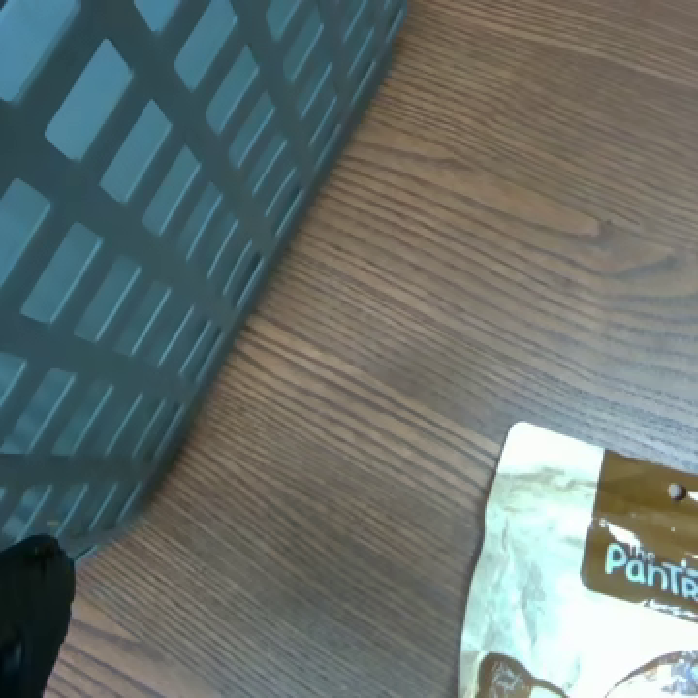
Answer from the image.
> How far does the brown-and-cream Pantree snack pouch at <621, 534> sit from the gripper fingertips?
approx. 20.0 centimeters
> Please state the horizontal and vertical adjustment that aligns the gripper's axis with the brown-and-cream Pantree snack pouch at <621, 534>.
right: 9.6 centimeters and down: 11.4 centimeters
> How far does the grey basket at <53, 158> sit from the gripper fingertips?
approx. 11.6 centimeters
